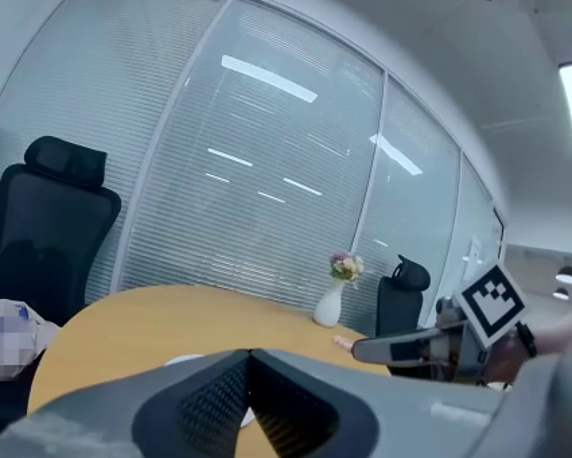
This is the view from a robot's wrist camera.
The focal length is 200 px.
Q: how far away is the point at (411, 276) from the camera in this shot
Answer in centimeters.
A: About 105.3 centimeters
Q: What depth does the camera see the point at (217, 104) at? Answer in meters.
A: About 0.811 meters
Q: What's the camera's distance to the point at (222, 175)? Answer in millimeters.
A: About 830 millimeters
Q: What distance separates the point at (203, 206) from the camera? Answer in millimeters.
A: About 802 millimeters
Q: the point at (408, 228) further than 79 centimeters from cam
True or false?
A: True
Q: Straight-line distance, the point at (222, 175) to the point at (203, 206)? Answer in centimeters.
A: About 15.8 centimeters
